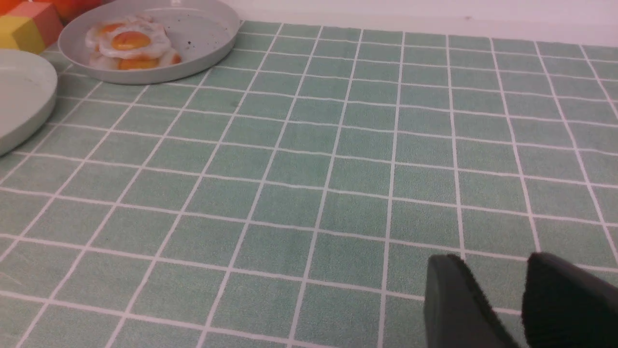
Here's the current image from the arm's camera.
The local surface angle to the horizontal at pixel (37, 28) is 89 deg.
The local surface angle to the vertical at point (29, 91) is 84 deg.
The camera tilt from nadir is 48 deg.
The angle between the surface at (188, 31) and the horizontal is 1 deg.
